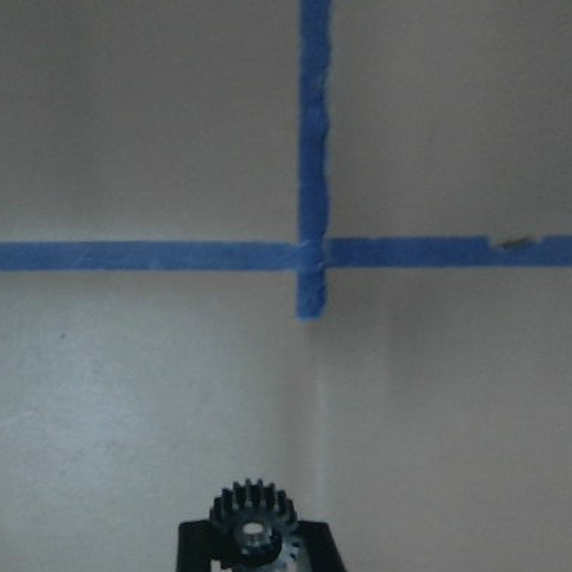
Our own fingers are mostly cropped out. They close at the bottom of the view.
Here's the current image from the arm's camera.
**Question:** In the end effector frame, what up/down move lines me up with the bearing gear? No need to be exact. Answer in a sentence.
**Answer:** For the arm to point straight at the bearing gear, its up/down shift in the gripper's own frame is 15 mm up.

**Question:** Estimate the camera's range to the bearing gear. No need to be exact. Answer in a sentence.
**Answer:** The bearing gear sits 149 mm from the camera.

